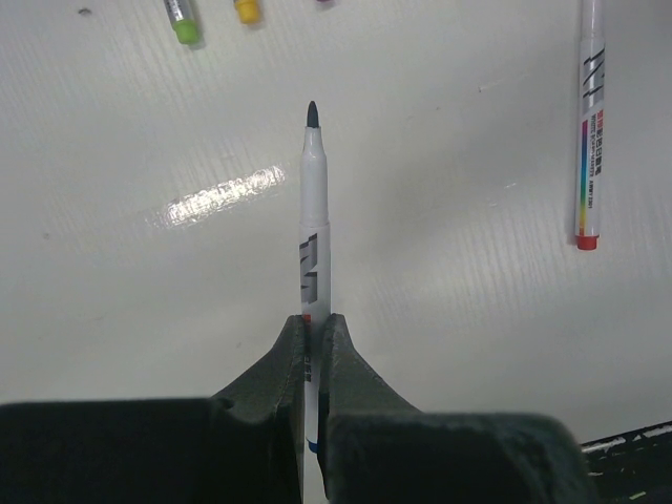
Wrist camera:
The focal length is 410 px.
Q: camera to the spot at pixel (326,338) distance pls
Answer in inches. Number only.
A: 4.8
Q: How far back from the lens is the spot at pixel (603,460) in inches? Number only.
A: 9.7
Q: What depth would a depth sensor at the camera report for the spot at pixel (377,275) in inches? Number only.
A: 8.7
